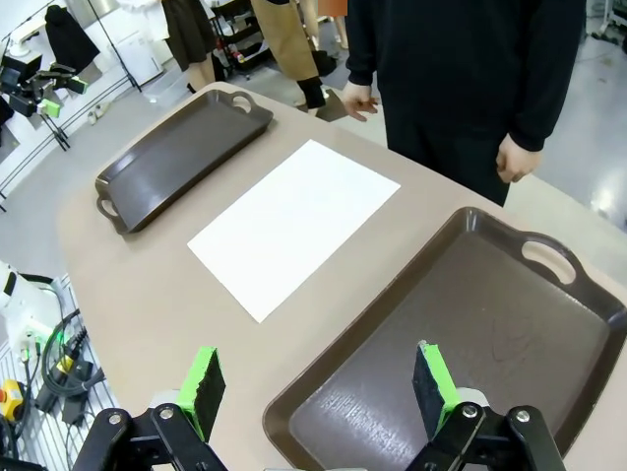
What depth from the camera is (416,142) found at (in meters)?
0.784

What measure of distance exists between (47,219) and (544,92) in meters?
3.410

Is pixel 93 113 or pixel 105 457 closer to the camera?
pixel 105 457

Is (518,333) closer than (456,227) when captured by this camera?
Yes

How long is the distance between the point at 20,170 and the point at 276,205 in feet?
14.602

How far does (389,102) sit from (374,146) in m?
0.224

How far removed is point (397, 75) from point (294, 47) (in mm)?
1383

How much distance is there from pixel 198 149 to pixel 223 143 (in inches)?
2.46

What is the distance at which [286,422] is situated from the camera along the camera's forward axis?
0.363 m

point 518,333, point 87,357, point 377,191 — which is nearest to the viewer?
point 518,333

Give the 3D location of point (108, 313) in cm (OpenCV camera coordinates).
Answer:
(-35.2, 13.2, 53.1)

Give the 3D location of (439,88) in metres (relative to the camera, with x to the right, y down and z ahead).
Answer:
(0.238, -0.281, 0.608)

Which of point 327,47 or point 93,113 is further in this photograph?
point 93,113

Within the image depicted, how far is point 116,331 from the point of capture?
1.656ft

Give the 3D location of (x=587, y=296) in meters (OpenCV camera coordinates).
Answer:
(0.345, 0.073, 0.350)

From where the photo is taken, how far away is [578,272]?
36.0cm

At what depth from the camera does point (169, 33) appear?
175.9 cm

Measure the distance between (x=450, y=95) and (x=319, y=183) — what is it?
30.9 cm

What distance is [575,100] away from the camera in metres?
1.777

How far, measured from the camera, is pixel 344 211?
1.762 ft

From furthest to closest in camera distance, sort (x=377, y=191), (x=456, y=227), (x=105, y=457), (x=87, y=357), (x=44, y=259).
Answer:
1. (x=44, y=259)
2. (x=87, y=357)
3. (x=377, y=191)
4. (x=456, y=227)
5. (x=105, y=457)

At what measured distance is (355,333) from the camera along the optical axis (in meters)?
0.399

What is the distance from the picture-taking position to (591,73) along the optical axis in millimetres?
1925
